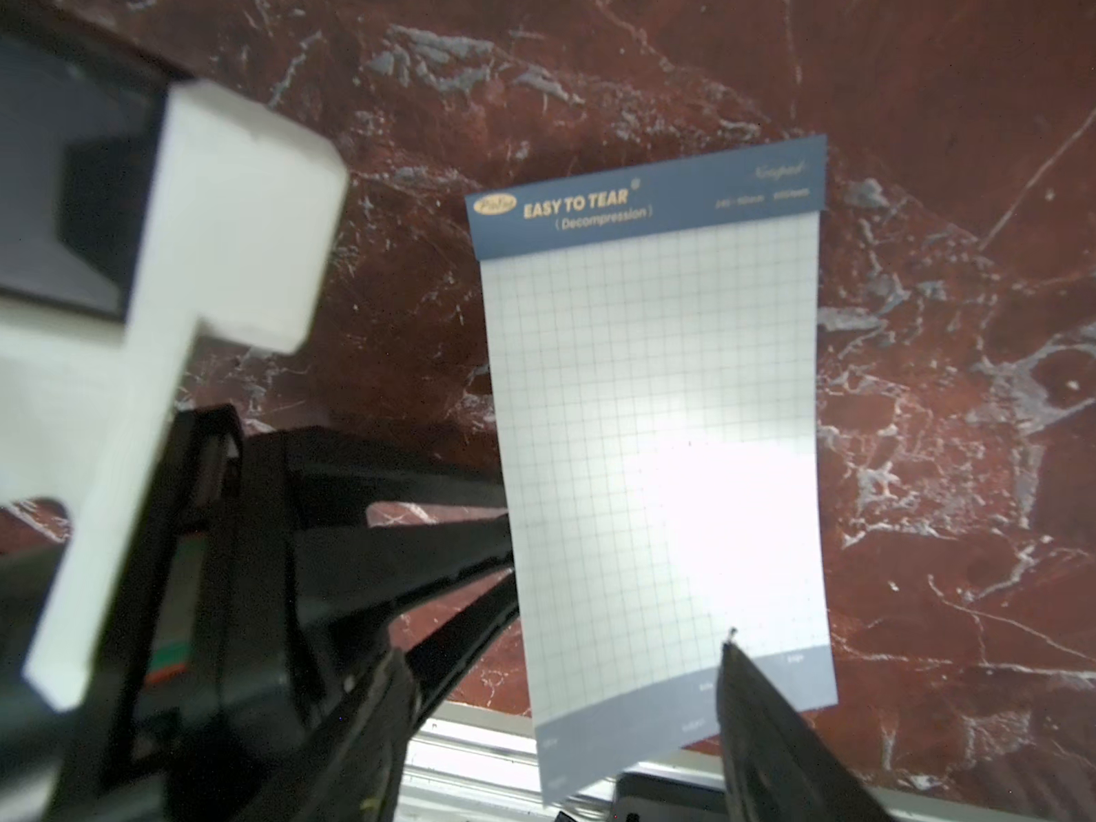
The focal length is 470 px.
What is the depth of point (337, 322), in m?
0.162
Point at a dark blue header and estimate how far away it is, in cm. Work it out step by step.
Location: (756, 182)
Edges: (470, 230), (824, 172)
Span in pixels = sqrt((824 - 470)^2 + (230 - 172)^2) = 359 px
Real span ≈ 9.7 cm
Depth = focal length * real span / span in pixels = 470 * 9.7 / 359 = 12.7 cm
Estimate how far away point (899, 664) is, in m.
0.189
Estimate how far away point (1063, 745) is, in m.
0.194
